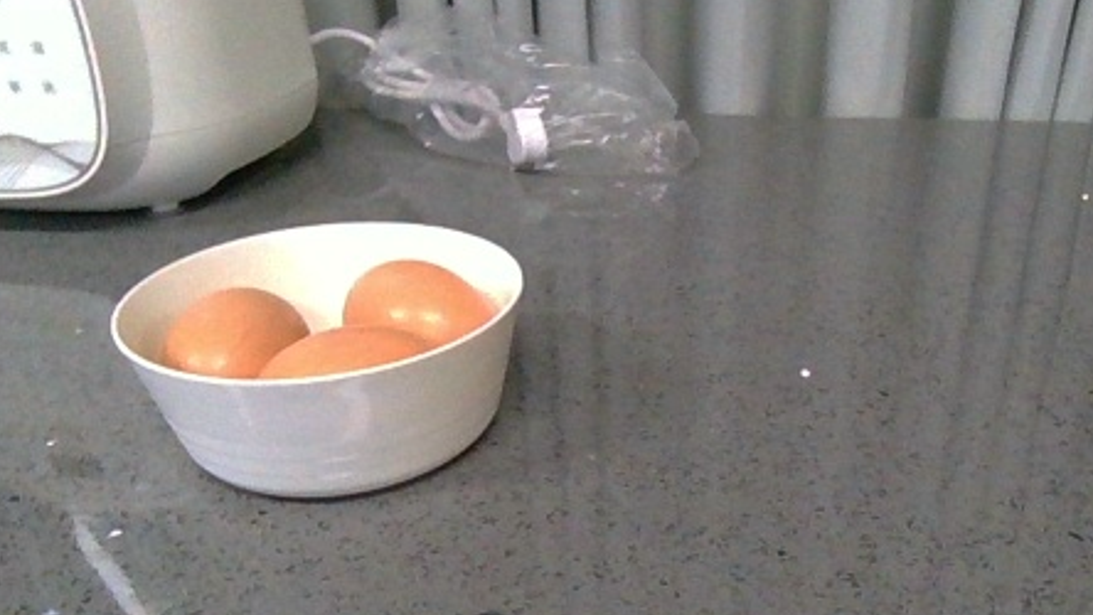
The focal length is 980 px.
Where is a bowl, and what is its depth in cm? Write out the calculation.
Location: (355, 431)
Opposite edges: (129, 360), (505, 360)
Span in the image = 505 - 129 = 376 px
True span ≈ 10.1 cm
Distance from the camera = focal length · true span / span in the image = 980 · 10.1 / 376 = 26.3 cm
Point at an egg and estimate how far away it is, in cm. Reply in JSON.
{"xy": [230, 328], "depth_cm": 28.8}
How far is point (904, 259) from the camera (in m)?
0.46
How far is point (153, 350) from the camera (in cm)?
28.4
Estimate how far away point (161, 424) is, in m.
0.32
